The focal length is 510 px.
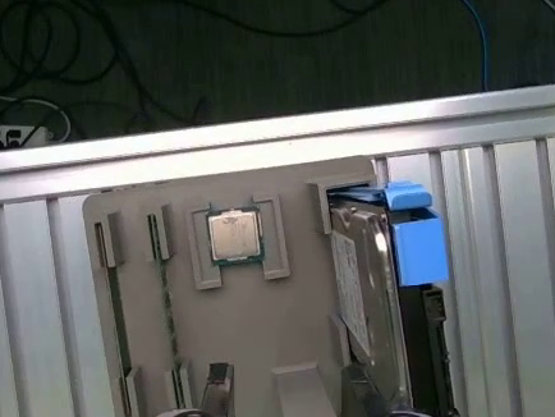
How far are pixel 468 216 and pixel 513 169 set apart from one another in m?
0.05

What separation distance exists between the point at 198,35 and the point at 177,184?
0.88 m

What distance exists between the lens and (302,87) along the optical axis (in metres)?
1.16

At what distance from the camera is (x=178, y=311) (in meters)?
0.36

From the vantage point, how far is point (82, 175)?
1.172ft

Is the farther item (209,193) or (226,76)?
(226,76)

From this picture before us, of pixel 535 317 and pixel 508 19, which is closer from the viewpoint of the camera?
pixel 535 317

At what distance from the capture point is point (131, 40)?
113.6cm

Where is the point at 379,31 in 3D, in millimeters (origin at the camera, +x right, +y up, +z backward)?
(235, 410, -1165)

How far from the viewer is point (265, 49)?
1.15 m

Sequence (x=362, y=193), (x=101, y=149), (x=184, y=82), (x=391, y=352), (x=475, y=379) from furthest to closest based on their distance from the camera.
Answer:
(x=184, y=82) > (x=475, y=379) > (x=101, y=149) > (x=362, y=193) > (x=391, y=352)

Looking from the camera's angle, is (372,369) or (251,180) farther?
(251,180)

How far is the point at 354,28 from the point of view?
1.16 meters

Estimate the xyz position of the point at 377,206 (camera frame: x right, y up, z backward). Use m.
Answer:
(0.044, 0.001, -0.227)

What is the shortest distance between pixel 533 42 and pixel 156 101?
2.922 feet

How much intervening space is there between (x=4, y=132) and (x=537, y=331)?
1120 mm

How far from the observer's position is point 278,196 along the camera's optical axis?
0.36 metres

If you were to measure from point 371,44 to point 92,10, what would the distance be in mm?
649

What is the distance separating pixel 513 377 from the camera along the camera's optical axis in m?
0.38

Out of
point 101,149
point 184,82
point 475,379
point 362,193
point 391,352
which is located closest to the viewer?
point 391,352

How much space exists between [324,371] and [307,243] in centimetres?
9.2

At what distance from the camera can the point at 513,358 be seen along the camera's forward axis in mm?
382

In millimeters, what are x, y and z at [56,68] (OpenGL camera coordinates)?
(-511, 325, -1134)
